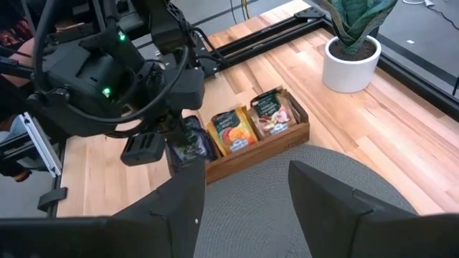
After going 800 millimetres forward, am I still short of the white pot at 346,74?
no

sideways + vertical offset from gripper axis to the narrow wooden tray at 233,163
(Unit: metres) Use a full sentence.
Aligning the claw with the narrow wooden tray at 233,163 in gripper coordinates takes 0.001 metres left and 0.138 metres down.

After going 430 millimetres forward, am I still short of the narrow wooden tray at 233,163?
no

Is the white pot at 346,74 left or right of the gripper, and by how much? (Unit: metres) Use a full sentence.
For the fingers to line up with the white pot at 346,74, the hand should shift 0.213 metres right.

